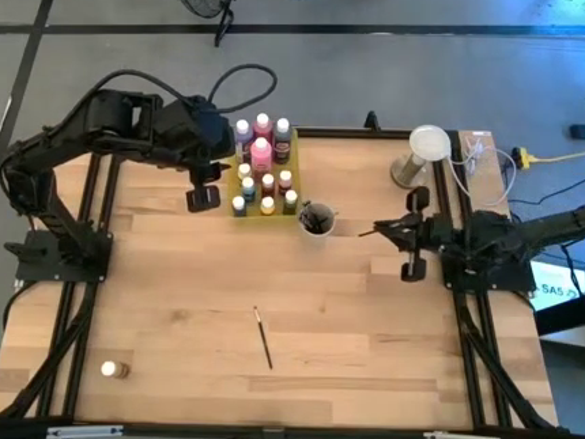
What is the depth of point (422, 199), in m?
0.848
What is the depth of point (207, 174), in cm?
67.0
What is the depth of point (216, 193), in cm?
65.7
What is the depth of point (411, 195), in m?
0.899
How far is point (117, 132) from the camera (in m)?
0.530
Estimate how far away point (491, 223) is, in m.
0.775
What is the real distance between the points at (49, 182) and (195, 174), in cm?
24.6
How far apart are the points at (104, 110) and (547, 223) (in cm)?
82.0
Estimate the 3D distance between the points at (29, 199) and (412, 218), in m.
0.667
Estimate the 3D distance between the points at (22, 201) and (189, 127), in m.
0.317
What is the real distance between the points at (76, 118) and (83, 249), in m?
0.436
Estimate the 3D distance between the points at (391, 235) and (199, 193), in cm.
39.8
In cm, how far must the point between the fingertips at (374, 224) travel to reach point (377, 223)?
0.7
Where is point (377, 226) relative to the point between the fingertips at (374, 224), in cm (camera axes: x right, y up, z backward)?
0.4, -0.2, 0.6
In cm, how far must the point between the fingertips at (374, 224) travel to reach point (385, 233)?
2.6
